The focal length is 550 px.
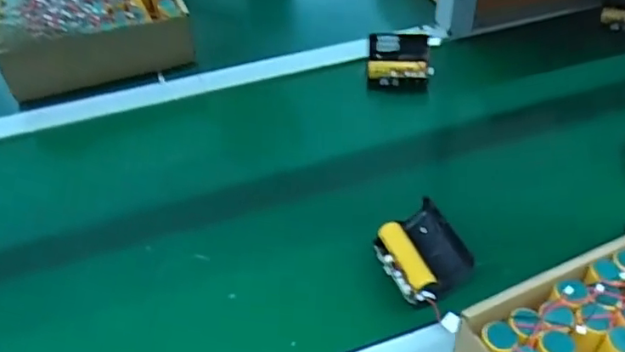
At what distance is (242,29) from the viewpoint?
100.3 centimetres

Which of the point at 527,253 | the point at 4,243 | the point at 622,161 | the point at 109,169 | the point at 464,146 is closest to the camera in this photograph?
the point at 527,253

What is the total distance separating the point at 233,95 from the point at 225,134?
8.0cm

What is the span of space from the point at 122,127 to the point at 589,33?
74.3 cm

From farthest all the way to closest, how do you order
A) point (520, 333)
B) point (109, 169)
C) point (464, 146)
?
point (109, 169)
point (464, 146)
point (520, 333)

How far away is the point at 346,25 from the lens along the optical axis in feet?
3.511

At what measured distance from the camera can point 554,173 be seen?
59.0 centimetres

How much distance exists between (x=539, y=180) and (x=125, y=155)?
27.07 inches

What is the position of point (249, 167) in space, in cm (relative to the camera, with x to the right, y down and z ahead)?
(-13.0, -1.7, 114.0)

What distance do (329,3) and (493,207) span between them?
618mm

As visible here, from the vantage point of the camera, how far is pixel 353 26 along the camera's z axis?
1.073 metres

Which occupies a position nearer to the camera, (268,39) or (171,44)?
(171,44)

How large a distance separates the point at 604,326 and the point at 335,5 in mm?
819

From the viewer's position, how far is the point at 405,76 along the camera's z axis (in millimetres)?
698

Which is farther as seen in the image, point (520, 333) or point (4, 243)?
point (4, 243)

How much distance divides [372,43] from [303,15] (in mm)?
362

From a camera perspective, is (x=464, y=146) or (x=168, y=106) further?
(x=168, y=106)

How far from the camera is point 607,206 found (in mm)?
532

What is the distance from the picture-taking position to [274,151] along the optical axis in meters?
1.143

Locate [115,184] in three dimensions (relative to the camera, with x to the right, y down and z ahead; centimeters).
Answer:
(-34.8, 1.4, 97.6)

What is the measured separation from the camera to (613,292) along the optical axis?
14.80 inches

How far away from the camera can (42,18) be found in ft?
2.297

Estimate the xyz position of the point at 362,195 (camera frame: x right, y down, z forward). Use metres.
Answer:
(0.054, 0.021, 0.605)
